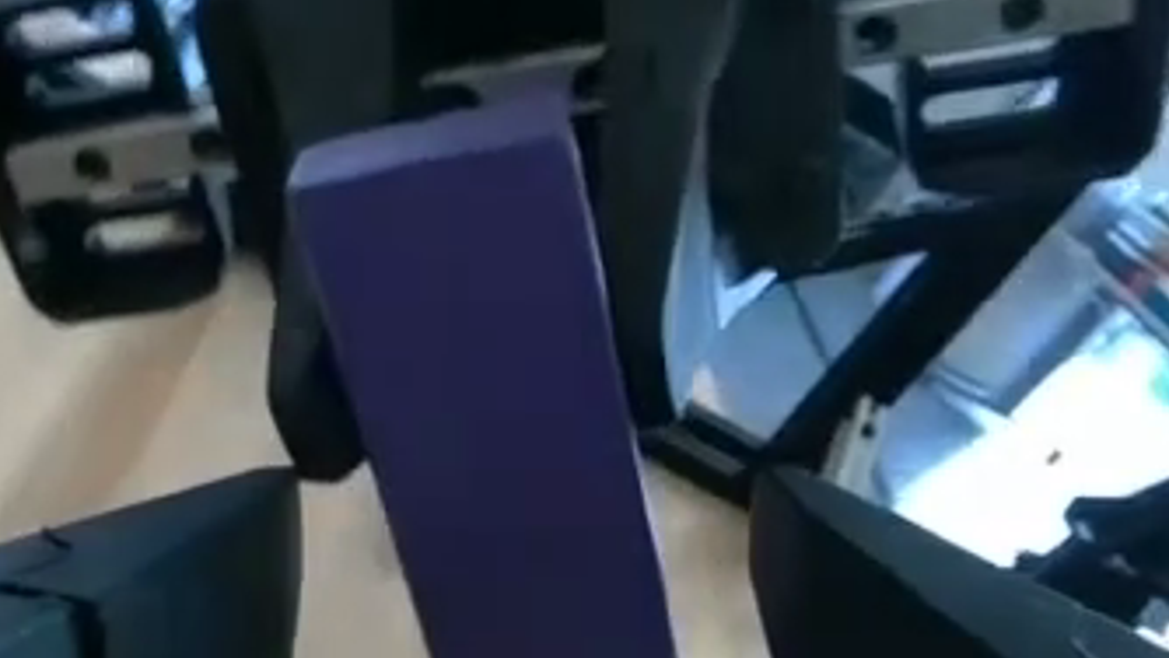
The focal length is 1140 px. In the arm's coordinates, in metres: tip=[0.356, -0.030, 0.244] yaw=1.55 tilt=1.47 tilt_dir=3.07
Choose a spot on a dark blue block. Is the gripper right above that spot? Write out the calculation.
Dark blue block: at (439, 211)
Going straight down, the gripper lands at: (528, 524)
Error right in the picture ≈ -0.024 m
Error up in the picture ≈ 0.001 m
Picture right, in the arm's axes = (cos(yaw), sin(yaw)) = (cos(1.55), sin(1.55)) = (0.021, 1.000)
Picture up, in the arm's axes = (-sin(yaw), cos(yaw)) = (-1.000, 0.021)
Move = error right × picture right + error up × picture up = -0.024 × (0.021, 1.000) + 0.001 × (-1.000, 0.021) = (-0.002, -0.024) m
Goal = tip + move = (0.356, -0.030) + (-0.002, -0.024) = (0.354, -0.054) m
Length of the move = √((-0.002)² + (-0.024)²) = 0.024 m
Lined up (within 0.02 m)? 0.024 ≥ 0.02, so no
